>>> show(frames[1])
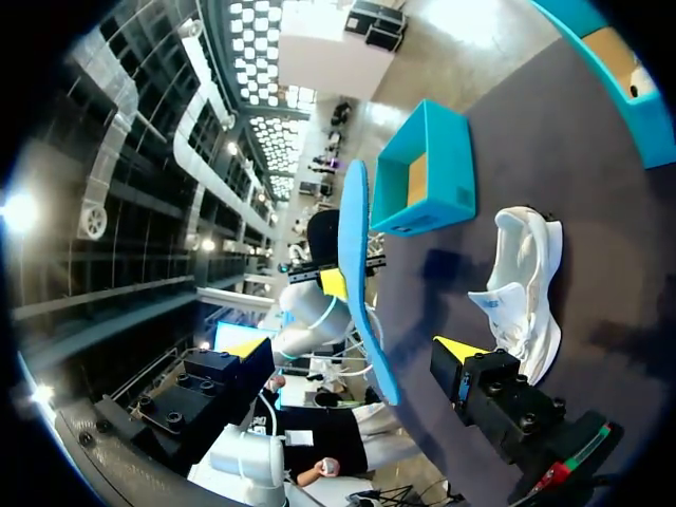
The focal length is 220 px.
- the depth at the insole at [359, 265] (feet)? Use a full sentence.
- The insole at [359, 265] appears at a camera distance of 0.6 ft.
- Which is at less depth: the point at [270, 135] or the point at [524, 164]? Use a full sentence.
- Of the point at [270, 135] and the point at [524, 164], the one in front from the camera's view is the point at [524, 164].
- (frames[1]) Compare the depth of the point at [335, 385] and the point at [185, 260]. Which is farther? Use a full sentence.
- As for the point at [335, 385] and the point at [185, 260], the farther away is the point at [185, 260].
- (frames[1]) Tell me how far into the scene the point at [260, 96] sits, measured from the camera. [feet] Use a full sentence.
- From where the picture was taken, the point at [260, 96] is about 17.9 ft away.
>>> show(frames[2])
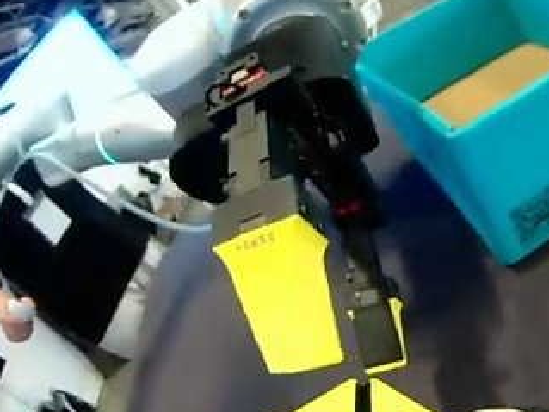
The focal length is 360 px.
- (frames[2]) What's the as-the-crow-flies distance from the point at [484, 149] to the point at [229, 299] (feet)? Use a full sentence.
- The distance separating the point at [484, 149] and the point at [229, 299] is roughly 1.4 ft.
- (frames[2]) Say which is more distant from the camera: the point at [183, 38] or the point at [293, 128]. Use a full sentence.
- Ranking the point at [183, 38] and the point at [293, 128] by depth, the farther comes out as the point at [183, 38].
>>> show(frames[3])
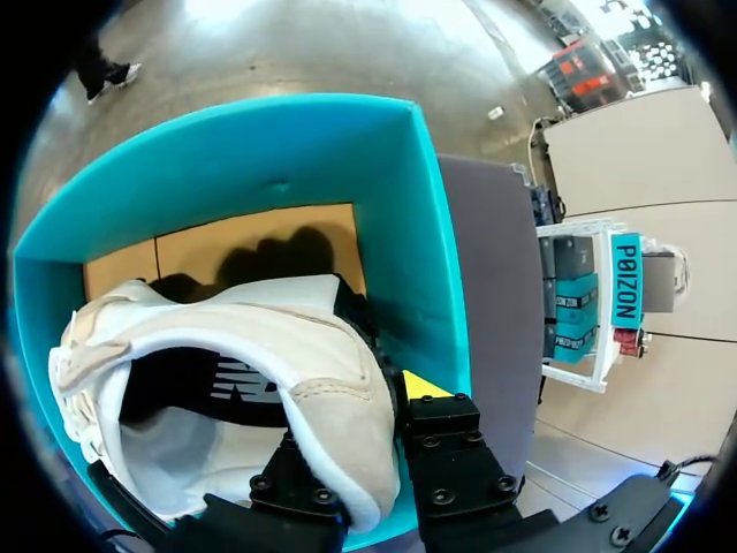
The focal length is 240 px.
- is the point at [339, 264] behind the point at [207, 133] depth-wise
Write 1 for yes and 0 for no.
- 1
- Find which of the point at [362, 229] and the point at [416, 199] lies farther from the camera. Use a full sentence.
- Between the point at [362, 229] and the point at [416, 199], the more distant from the lens is the point at [362, 229].
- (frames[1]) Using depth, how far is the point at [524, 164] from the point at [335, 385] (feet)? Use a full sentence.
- A string stretched from the point at [524, 164] to the point at [335, 385] would measure 14.5 ft.
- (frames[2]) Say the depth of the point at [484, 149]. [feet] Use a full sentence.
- The depth of the point at [484, 149] is 0.6 ft.
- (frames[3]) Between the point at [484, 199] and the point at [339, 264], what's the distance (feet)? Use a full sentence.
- The distance from the point at [484, 199] to the point at [339, 264] is 0.7 ft.
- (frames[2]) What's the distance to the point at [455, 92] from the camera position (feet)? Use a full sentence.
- The camera sees the point at [455, 92] at a depth of 1.6 ft.
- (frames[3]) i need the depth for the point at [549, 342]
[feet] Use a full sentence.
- Relative to the camera, the point at [549, 342] sits at a depth of 3.6 ft.
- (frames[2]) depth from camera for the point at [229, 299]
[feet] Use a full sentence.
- From the lens, the point at [229, 299] is about 1.8 ft away.
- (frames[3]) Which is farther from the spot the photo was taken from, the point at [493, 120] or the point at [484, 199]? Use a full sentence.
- Measured from the camera, the farther of the point at [493, 120] and the point at [484, 199] is the point at [493, 120].
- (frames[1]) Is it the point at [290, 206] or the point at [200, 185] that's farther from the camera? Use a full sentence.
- When the point at [290, 206] and the point at [200, 185] are compared by camera distance, the farther is the point at [290, 206].
